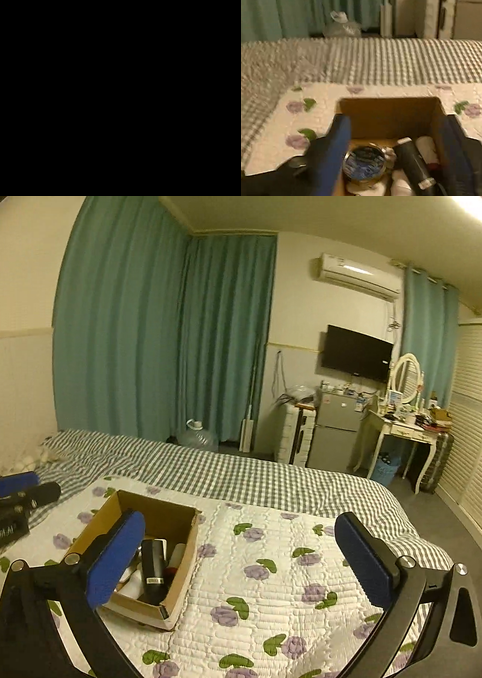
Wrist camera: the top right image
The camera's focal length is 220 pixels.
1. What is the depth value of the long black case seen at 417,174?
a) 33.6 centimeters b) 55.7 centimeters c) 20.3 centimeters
a
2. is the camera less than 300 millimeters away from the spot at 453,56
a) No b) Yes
a
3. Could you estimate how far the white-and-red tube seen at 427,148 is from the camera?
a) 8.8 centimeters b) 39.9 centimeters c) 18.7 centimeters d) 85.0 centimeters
b
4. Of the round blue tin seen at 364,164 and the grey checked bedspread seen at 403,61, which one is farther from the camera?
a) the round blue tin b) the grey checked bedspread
b
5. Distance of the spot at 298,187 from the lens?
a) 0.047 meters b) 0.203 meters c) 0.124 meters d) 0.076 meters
d
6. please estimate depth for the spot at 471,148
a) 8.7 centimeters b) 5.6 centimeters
a
